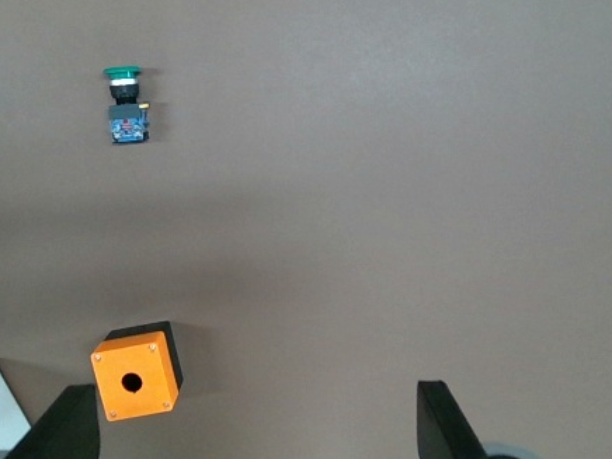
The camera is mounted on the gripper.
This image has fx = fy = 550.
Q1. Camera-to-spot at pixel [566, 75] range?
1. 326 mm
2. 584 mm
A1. 2

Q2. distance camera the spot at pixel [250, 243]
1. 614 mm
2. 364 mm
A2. 1

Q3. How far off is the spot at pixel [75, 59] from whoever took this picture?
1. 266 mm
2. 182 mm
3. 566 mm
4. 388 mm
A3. 3

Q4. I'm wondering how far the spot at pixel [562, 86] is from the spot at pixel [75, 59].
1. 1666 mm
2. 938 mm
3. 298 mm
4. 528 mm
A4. 4

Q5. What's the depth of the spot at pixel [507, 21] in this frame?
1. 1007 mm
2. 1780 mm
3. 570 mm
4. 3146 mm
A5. 3

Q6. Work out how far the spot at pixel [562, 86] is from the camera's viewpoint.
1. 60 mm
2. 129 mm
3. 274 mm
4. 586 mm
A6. 4

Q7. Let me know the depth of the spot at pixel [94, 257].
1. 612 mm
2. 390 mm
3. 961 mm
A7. 1

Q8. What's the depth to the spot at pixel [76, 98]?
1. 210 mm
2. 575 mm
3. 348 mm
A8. 2

